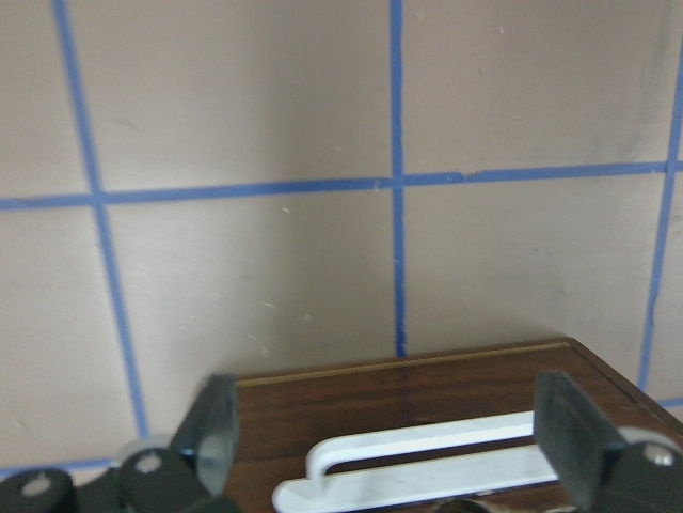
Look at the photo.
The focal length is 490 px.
1. Camera-to-point (177, 244) range?
(A) 158.5 cm
(B) 40.9 cm
(C) 80.5 cm
B
2. depth check: point (619, 255) vs point (424, 441), which is farther
(A) point (619, 255)
(B) point (424, 441)
A
3. In this image, is point (392, 412) over 70 cm away from the camera?
(A) No
(B) Yes
A
4. Which is further off, point (649, 487) or point (403, 202)?
(A) point (403, 202)
(B) point (649, 487)
A
